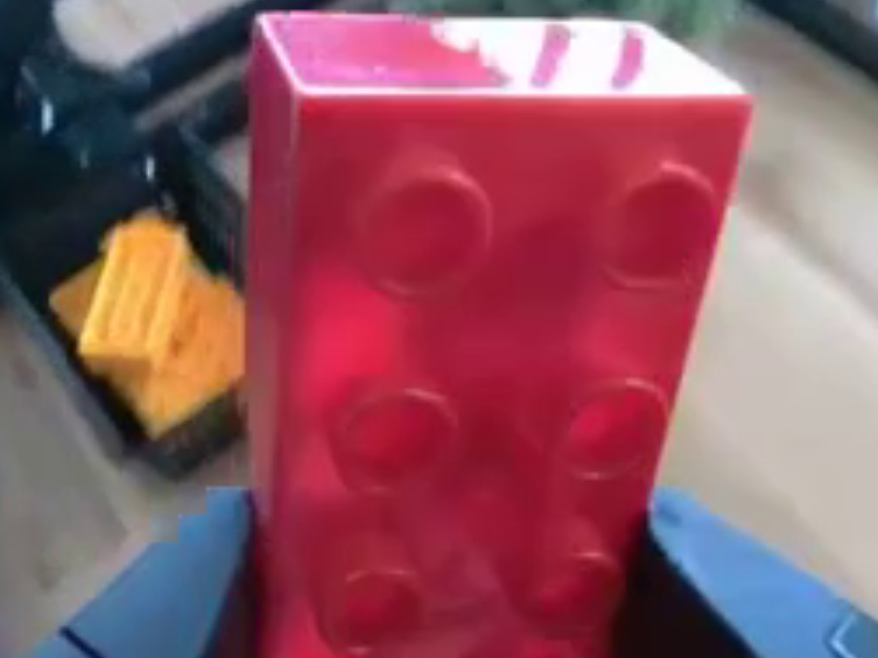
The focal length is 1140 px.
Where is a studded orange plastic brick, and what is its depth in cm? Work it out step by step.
Pixel: (145, 246)
Opposite edges: (98, 283), (181, 308)
Apparent size = sqrt((181 - 98)**2 + (308 - 283)**2) = 87 px
True size ~ 4.0 cm
Depth = focal length * true size / apparent size = 1140 * 4.0 / 87 = 52.4 cm
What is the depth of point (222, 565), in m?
0.09
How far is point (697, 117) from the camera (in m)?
0.07
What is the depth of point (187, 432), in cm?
46.8
